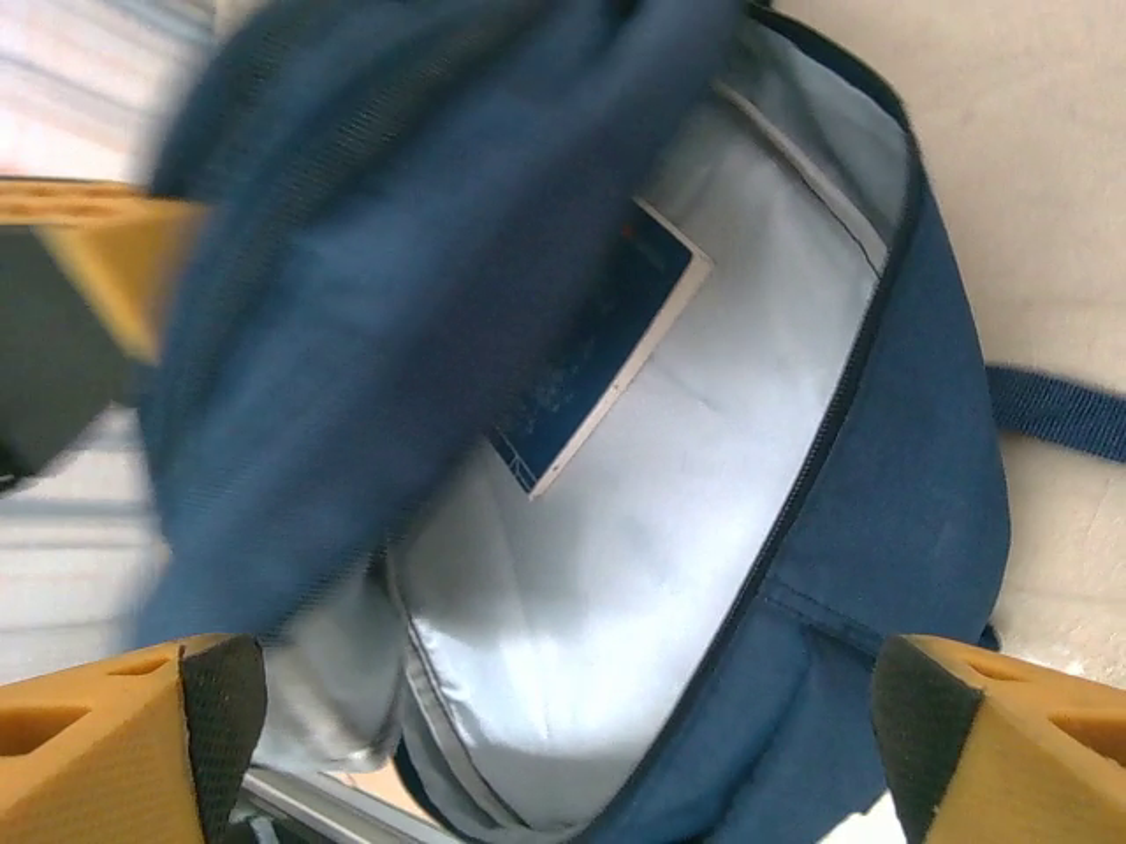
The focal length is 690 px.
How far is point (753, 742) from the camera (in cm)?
20.8
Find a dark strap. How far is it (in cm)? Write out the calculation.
Pixel: (1049, 408)
Edge pixels: (1049, 443), (1067, 380)
Apparent size = sqrt((1067 - 1049)^2 + (443 - 380)^2) = 66 px
Physical size: about 2.0 cm
Distance = focal length * physical size / apparent size = 690 * 2.0 / 66 = 20.9 cm
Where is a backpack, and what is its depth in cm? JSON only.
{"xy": [607, 470], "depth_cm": 30.5}
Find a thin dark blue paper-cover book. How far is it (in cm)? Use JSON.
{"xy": [655, 273], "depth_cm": 28.0}
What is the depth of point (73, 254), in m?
0.134
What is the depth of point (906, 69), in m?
0.258
